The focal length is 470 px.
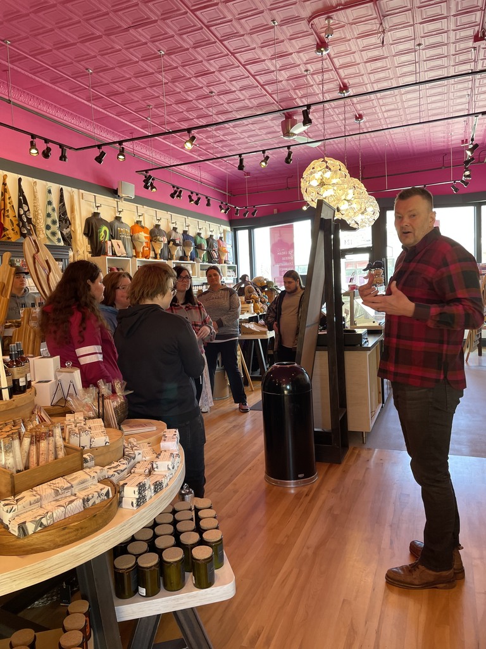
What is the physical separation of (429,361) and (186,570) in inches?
51.9

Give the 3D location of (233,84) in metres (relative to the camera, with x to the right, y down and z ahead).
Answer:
(-0.12, -3.26, 6.36)

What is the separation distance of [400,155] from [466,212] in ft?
6.59

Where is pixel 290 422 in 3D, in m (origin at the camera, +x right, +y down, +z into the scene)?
(0.34, 0.69, 3.31)

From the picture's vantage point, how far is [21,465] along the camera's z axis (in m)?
1.17

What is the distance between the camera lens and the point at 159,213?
9508 millimetres

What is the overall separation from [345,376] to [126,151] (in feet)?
21.2

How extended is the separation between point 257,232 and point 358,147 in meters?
3.82

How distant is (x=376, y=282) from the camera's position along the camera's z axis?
3.15 m

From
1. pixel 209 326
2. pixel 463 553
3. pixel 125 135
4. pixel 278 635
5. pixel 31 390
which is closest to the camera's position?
pixel 31 390

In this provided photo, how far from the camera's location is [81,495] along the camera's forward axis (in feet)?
3.77

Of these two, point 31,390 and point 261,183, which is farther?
point 261,183

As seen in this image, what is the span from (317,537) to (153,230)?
7191mm

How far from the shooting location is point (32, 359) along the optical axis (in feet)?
6.30

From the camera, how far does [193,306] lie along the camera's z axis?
4730 millimetres

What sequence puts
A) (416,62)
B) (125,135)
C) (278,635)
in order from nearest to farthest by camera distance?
(278,635) < (416,62) < (125,135)

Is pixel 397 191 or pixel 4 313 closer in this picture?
pixel 4 313

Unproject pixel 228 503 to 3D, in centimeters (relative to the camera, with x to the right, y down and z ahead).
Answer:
(-10, 120, 313)

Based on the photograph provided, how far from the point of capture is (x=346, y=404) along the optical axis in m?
4.05

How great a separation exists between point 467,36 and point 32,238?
5488 mm

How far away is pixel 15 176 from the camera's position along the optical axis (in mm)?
6250

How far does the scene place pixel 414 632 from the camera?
1899 millimetres

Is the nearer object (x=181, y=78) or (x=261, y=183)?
(x=181, y=78)
